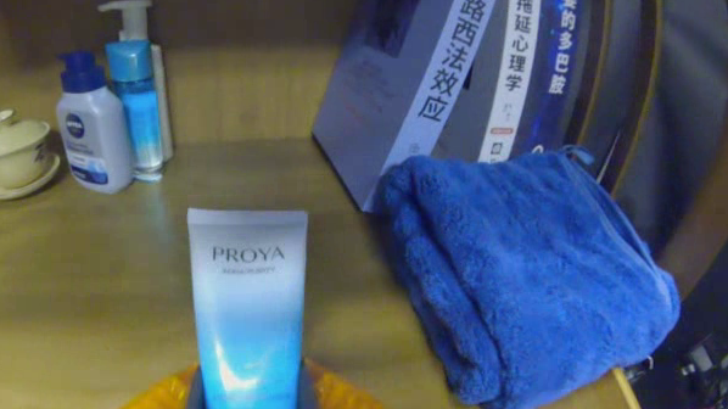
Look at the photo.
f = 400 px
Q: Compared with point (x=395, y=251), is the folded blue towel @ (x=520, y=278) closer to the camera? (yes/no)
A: Yes.
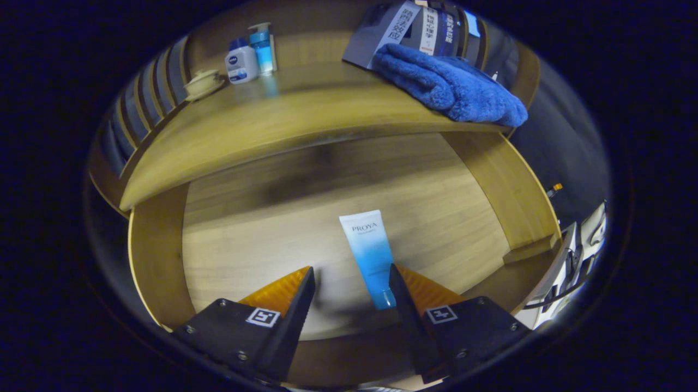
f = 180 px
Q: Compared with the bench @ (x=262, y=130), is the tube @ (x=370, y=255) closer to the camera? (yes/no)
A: No.
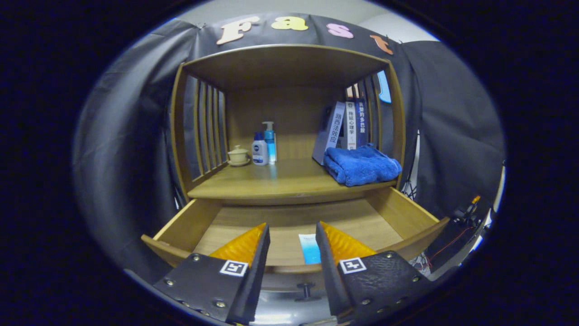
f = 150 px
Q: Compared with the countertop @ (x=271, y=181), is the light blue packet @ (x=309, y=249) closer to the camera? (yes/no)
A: Yes.
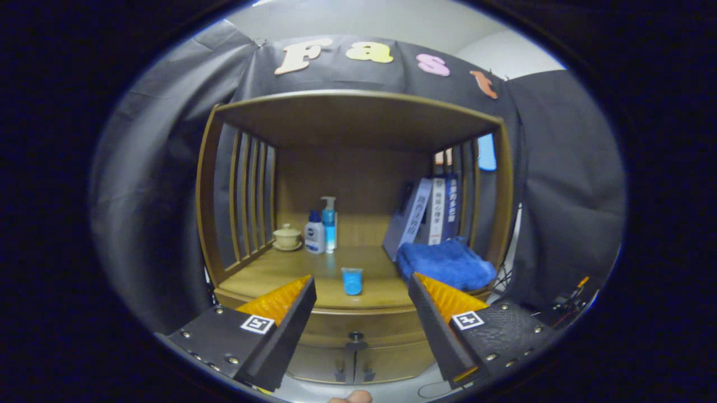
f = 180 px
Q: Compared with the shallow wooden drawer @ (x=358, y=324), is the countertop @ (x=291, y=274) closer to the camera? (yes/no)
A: No.
